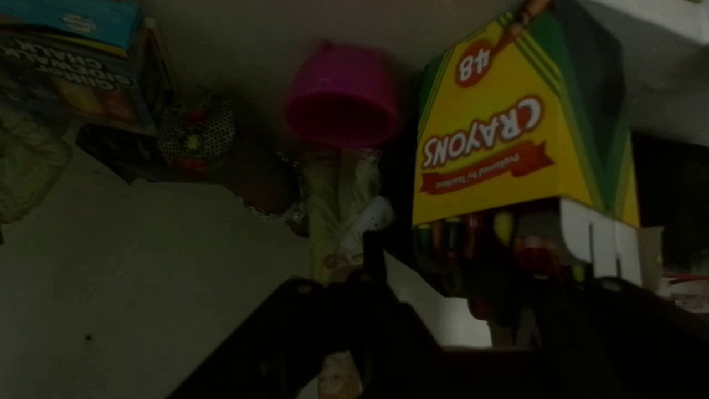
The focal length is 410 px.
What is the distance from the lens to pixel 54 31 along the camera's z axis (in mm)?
166

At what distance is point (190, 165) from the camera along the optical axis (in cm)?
22.9

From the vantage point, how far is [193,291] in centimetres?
44.8

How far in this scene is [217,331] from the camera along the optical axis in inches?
17.60

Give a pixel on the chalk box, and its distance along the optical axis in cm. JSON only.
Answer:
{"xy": [83, 72], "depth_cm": 18.9}

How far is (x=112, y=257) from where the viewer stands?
1.424 feet

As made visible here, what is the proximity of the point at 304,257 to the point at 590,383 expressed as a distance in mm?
429

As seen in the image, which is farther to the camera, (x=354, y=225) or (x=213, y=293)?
(x=213, y=293)

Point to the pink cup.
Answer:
(343, 105)

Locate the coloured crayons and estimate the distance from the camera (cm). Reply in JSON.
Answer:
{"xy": [503, 226], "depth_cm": 15.2}

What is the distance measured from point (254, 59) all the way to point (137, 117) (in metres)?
0.077

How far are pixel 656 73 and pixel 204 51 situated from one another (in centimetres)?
22.2

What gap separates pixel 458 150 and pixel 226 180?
0.152 metres

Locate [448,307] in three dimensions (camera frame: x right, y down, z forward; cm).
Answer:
(12.3, 14.1, 54.6)

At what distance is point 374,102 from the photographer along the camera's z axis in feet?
0.603

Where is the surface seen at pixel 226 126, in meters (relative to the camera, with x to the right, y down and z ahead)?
(-0.073, -0.043, 0.228)

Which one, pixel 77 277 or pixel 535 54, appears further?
pixel 77 277

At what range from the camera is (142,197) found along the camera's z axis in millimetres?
453

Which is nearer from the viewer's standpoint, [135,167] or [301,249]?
[135,167]

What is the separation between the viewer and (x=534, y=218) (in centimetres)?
14.5
